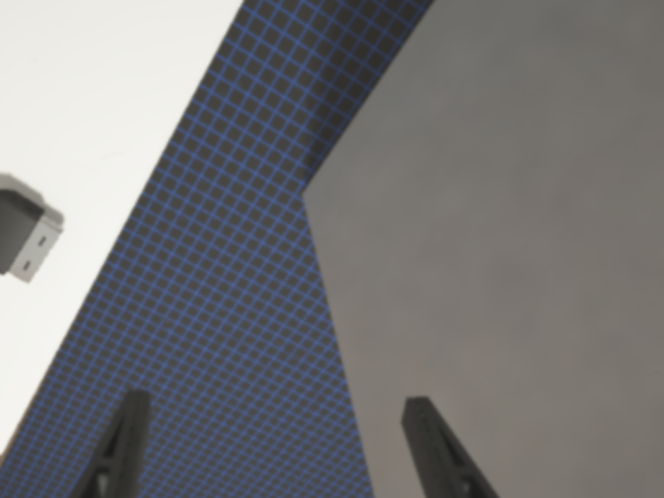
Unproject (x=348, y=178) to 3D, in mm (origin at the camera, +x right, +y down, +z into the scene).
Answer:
(23, -119, 983)

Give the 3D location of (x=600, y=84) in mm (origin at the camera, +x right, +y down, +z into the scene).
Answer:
(226, -141, 544)

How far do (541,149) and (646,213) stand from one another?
0.16 meters

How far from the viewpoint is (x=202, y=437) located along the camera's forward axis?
4.734 ft

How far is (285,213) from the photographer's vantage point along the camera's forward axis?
1.20 metres

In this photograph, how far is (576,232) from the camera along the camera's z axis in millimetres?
472

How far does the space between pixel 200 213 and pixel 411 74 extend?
495 millimetres

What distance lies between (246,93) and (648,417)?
35.28 inches

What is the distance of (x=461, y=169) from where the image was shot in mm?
672

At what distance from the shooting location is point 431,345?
0.55 meters

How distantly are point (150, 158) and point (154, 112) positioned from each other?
0.76 inches

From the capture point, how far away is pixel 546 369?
1.392ft

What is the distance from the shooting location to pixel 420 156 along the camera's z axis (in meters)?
0.78

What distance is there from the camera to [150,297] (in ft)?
4.07
